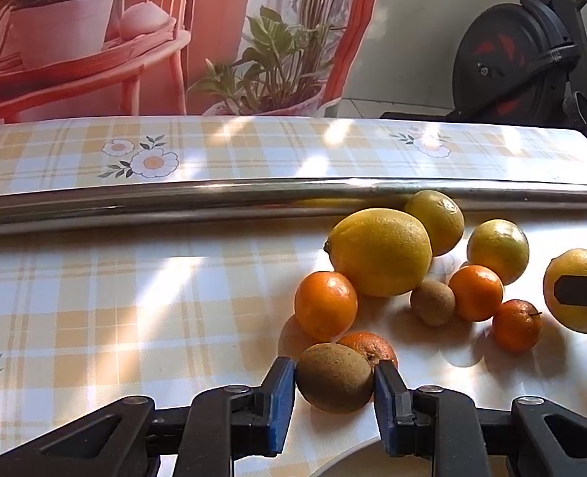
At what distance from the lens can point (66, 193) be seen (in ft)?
0.901

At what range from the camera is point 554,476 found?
0.058 metres

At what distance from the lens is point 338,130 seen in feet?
1.456

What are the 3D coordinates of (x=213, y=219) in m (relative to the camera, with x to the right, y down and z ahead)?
(-0.054, -0.013, 0.306)

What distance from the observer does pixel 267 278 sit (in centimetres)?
29.0

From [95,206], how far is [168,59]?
0.459 metres

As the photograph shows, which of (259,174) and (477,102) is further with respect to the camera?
(477,102)

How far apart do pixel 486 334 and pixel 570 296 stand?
2.49 inches

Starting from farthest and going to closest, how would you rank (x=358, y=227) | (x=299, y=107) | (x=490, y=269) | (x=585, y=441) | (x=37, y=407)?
1. (x=299, y=107)
2. (x=490, y=269)
3. (x=358, y=227)
4. (x=37, y=407)
5. (x=585, y=441)

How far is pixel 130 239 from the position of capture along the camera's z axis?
0.962 ft

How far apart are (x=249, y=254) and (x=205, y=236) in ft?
0.108

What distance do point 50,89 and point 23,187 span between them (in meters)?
0.278

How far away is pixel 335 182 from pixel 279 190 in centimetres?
4.2

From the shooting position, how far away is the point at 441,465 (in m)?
0.068

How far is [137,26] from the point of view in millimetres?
567

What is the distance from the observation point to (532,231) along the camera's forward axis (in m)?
0.376

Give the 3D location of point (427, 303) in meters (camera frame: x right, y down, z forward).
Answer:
(0.082, 0.040, 0.273)

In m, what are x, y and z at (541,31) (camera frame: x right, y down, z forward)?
(0.657, -0.574, 1.026)

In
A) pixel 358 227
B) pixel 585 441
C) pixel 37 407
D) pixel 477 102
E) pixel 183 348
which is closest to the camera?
pixel 585 441

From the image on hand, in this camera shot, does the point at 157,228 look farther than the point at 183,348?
Yes

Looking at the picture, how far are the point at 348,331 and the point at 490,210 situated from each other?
0.634 ft

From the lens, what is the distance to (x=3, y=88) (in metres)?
0.465
